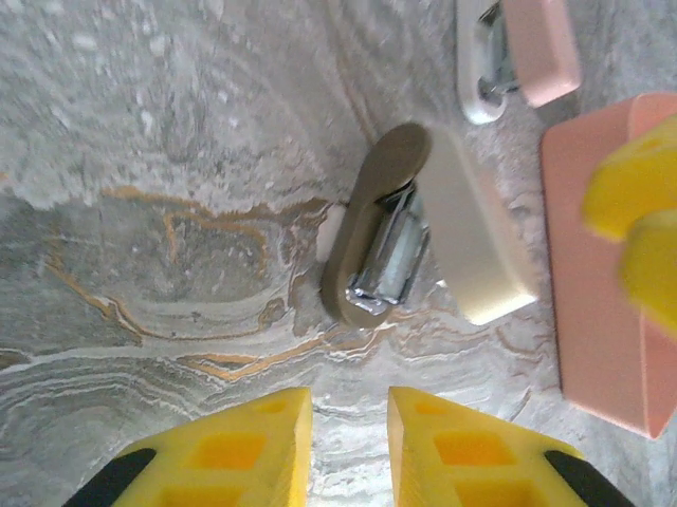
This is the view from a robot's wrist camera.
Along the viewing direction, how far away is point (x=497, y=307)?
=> Roughly 97 mm.
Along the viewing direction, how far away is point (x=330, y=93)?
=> Roughly 132 mm.
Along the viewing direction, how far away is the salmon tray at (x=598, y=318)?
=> Roughly 216 mm.
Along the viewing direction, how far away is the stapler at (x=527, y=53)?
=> Roughly 153 mm.
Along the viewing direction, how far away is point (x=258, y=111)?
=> Roughly 116 mm.
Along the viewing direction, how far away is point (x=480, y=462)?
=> Roughly 71 mm.
